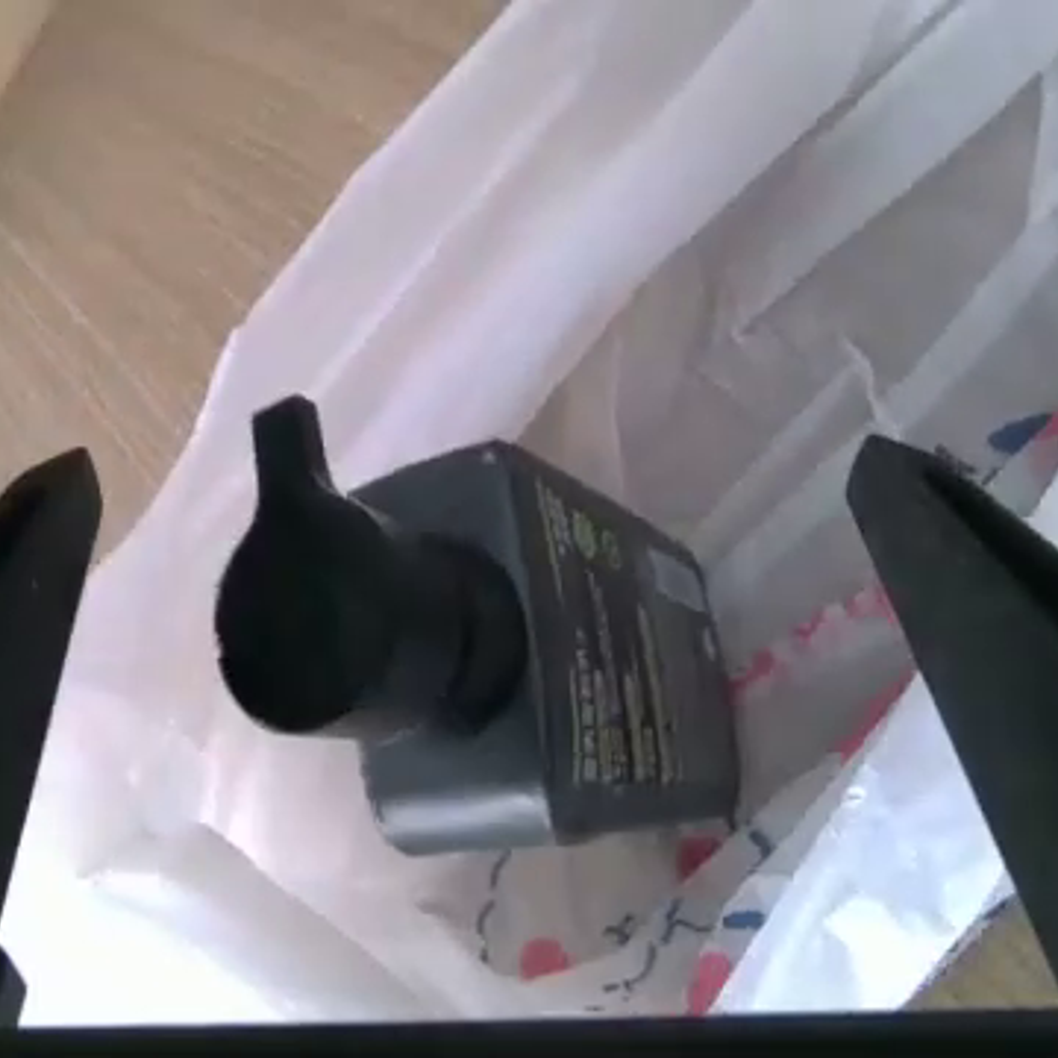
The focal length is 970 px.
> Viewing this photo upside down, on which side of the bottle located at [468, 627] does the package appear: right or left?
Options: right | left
left
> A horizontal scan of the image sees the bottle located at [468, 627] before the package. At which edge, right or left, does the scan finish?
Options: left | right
right
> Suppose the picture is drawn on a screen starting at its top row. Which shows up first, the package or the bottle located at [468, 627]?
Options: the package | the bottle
the package
